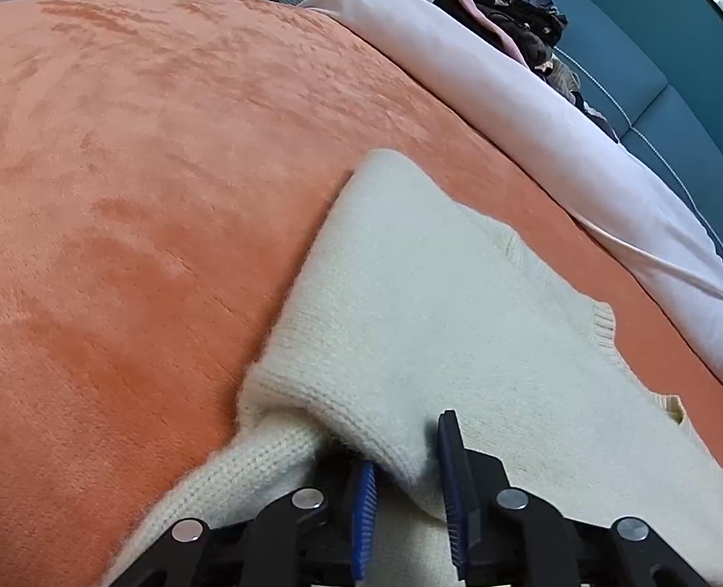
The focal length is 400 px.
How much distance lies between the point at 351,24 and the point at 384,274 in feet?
2.09

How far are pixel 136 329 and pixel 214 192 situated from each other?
0.07m

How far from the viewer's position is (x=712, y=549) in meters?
0.18

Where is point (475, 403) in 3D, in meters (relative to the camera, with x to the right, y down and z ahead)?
(0.038, 0.037, 0.126)

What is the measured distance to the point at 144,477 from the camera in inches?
2.90

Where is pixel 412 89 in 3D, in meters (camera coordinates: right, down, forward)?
(0.064, -0.287, 0.506)

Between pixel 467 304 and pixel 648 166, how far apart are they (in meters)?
1.62

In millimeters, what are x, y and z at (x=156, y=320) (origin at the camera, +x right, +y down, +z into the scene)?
(-56, 6, 99)

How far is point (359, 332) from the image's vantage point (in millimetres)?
107

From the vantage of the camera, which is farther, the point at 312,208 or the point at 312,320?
the point at 312,208

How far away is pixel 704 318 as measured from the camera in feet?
2.49

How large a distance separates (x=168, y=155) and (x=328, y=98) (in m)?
0.18

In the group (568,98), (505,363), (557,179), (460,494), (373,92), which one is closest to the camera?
(460,494)

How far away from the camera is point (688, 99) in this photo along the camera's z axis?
1095 mm

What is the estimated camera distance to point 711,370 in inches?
33.16

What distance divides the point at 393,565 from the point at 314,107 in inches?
10.42

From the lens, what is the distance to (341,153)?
0.23 meters

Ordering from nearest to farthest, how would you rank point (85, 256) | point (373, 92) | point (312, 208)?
point (85, 256), point (312, 208), point (373, 92)

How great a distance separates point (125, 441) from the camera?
0.08 metres

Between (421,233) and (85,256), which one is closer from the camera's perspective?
(85,256)

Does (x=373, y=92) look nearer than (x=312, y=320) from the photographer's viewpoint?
No

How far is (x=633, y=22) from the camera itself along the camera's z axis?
1042 millimetres

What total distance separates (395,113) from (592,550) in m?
0.39
